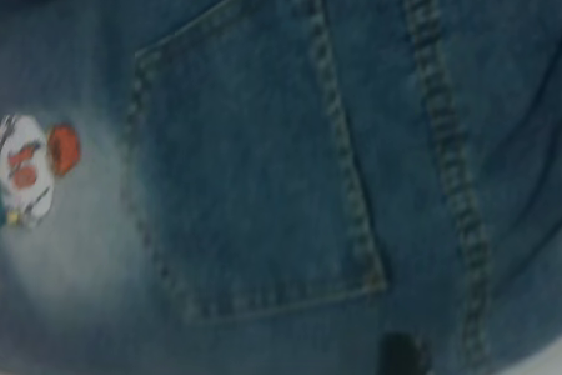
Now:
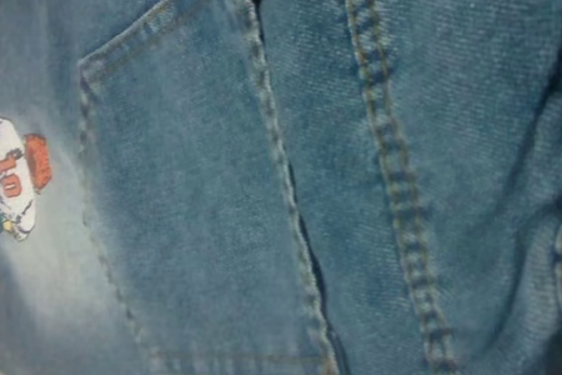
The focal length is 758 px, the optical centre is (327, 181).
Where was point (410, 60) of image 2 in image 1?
[458, 24]
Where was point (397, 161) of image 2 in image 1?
[442, 100]
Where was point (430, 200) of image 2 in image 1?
[468, 125]
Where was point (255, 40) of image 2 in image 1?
[318, 22]
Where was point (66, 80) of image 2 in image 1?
[116, 72]
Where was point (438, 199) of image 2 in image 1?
[476, 123]
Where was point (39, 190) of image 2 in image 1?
[60, 176]
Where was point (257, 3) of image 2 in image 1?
out of view
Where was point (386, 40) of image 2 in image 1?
[437, 13]
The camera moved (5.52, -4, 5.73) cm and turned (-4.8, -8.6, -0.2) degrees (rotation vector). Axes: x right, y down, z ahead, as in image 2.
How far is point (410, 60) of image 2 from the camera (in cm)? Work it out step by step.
Same point in image 1: (458, 24)
Lens distortion: small
With the camera's turn undone = (458, 24) rotated by (4.8, 8.6, 0.2) degrees = (584, -51)
Parallax in x = 584 - 410 = 174 px
Pixels from centre = 584 - 327 = 257 px
Depth = (focal length × move right - pixels from centre × move ahead) / parallax = (758 × 5.52 - 257 × 5.73) / 174 = (4184.16 - 1472.61) / 174 = 2711.55 / 174 = 15.6 cm
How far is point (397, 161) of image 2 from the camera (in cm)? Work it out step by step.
Same point in image 1: (442, 100)
Lens distortion: small
With the camera's turn undone = (442, 100) rotated by (4.8, 8.6, 0.2) degrees = (565, 31)
Parallax in x = 565 - 397 = 168 px
Pixels from centre = 565 - 327 = 238 px
Depth = (focal length × move right - pixels from centre × move ahead) / parallax = (758 × 5.52 - 238 × 5.73) / 168 = (4184.16 - 1363.74) / 168 = 2820.42 / 168 = 16.8 cm
